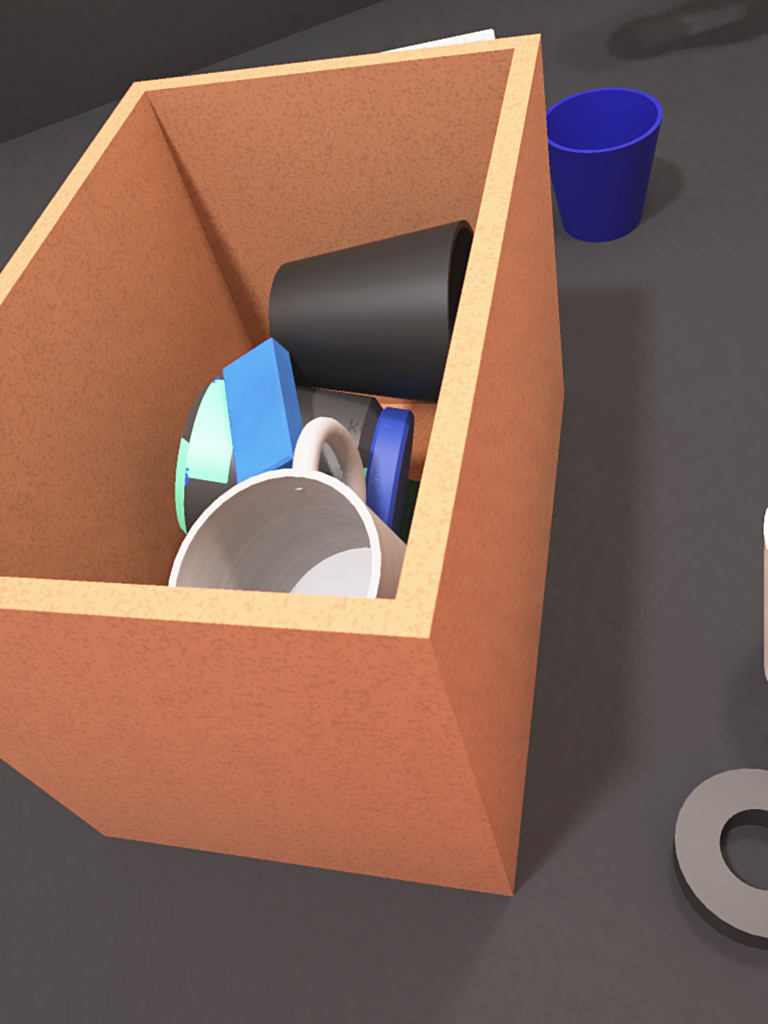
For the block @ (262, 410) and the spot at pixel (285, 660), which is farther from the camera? The farther one is the block @ (262, 410).
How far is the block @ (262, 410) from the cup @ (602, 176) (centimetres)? 34 centimeters
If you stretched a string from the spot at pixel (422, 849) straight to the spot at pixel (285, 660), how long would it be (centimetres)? ~15 centimeters
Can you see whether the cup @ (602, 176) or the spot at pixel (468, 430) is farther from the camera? That's the cup @ (602, 176).
